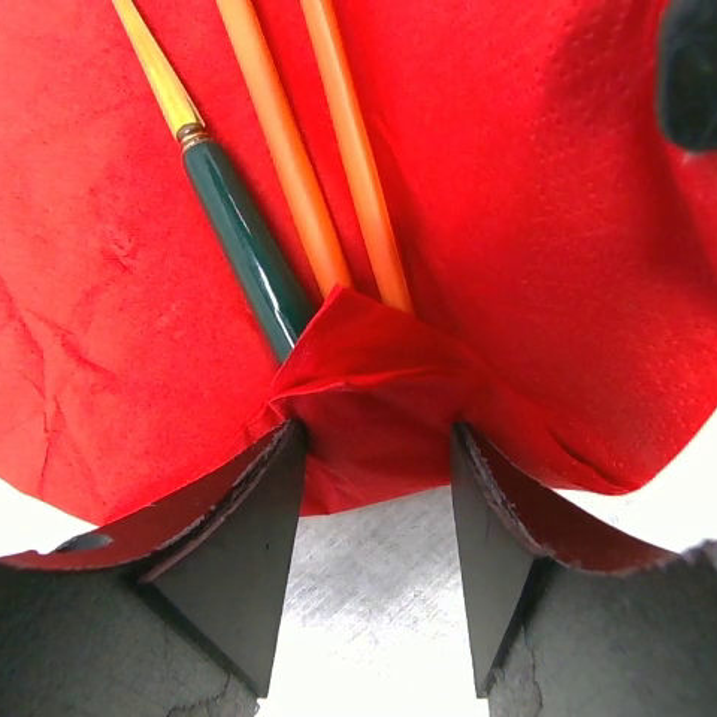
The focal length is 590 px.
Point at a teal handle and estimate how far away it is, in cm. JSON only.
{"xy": [280, 305], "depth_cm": 13.7}
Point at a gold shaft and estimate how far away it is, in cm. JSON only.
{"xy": [178, 108], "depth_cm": 13.4}
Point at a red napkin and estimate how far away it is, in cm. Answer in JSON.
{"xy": [108, 269], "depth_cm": 14.2}
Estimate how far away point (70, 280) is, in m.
0.14
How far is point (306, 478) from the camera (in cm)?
15.2
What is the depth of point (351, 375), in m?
0.14
